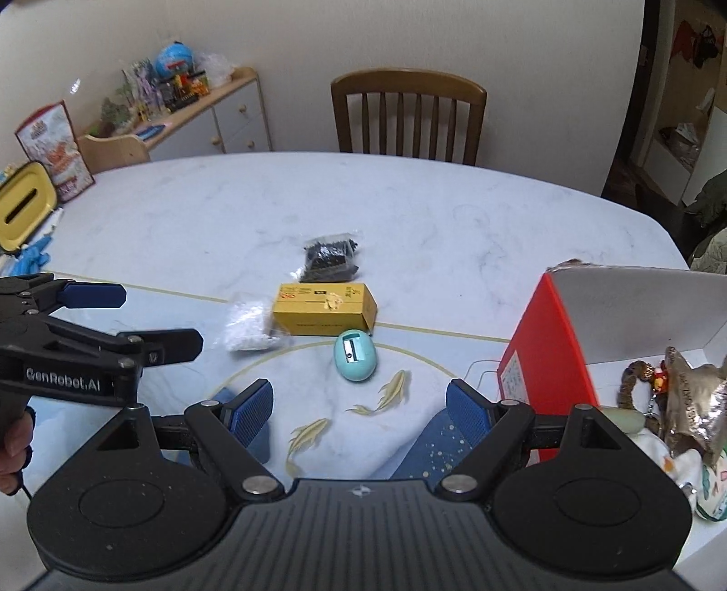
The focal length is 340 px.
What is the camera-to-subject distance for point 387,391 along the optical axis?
9.54 inches

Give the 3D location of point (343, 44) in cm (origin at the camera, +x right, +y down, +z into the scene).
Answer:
(-5.3, -80.6, 83.2)

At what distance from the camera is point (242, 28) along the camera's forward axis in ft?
2.628

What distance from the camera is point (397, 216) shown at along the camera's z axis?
376 millimetres

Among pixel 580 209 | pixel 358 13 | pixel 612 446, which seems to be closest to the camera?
pixel 612 446

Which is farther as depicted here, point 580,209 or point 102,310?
point 580,209

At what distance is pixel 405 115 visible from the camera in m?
0.927

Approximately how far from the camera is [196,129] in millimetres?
721

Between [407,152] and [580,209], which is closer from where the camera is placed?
[580,209]

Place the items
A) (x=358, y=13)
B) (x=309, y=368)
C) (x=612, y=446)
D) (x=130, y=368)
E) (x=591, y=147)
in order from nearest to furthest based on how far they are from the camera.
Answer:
1. (x=612, y=446)
2. (x=130, y=368)
3. (x=309, y=368)
4. (x=358, y=13)
5. (x=591, y=147)

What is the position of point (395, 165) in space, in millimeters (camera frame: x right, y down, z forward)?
(49, -195, 453)

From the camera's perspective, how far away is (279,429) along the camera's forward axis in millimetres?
225

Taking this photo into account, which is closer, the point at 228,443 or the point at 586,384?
the point at 228,443

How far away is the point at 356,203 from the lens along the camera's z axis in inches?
15.51

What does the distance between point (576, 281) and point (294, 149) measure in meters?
1.205

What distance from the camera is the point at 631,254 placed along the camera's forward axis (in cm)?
32.5

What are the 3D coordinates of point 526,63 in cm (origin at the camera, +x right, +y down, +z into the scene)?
(50.8, -73.3, 75.5)

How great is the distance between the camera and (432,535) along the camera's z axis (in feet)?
0.142

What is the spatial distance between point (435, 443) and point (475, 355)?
80 millimetres

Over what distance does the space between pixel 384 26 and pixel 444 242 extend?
2.877ft

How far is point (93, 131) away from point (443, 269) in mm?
914

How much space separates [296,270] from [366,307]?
0.328 ft

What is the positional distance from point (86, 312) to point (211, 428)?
373mm
